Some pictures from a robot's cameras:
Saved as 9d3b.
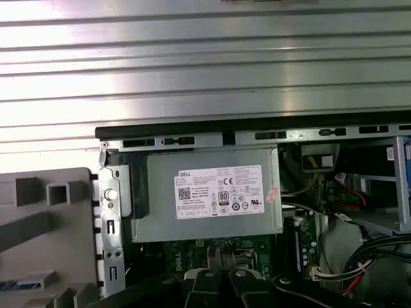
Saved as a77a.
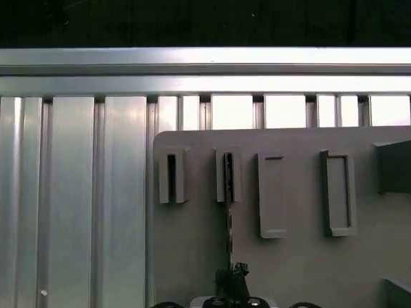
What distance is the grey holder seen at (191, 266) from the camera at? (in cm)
Around 19.6 cm.
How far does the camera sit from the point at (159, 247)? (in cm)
Around 19.8 cm.
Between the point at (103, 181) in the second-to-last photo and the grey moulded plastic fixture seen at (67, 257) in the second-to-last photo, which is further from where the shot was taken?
The grey moulded plastic fixture seen at (67, 257) in the second-to-last photo.
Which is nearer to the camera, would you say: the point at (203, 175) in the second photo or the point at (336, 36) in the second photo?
The point at (203, 175) in the second photo.
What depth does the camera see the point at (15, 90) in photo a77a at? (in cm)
Around 21.4 cm.
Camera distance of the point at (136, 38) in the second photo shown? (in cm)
Around 100.5 cm.
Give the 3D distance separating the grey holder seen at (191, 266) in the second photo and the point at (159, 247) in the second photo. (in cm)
Around 2.6 cm.
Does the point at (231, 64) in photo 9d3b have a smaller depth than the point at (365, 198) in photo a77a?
No.
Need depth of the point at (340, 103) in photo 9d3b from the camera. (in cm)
Around 38.7 cm.
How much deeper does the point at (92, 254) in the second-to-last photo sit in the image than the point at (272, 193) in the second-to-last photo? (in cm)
Around 14.5 cm.
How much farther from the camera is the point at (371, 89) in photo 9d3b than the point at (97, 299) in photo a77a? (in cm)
18.8 cm.
